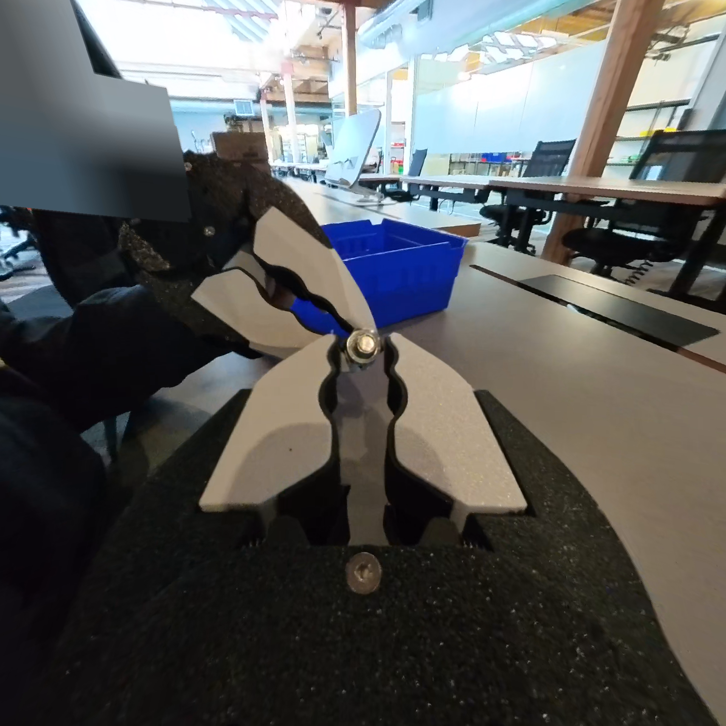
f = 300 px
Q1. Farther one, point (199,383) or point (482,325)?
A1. point (482,325)

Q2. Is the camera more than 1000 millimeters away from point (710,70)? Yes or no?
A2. yes

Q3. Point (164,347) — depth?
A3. approx. 254 millimeters

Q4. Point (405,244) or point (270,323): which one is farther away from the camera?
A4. point (405,244)

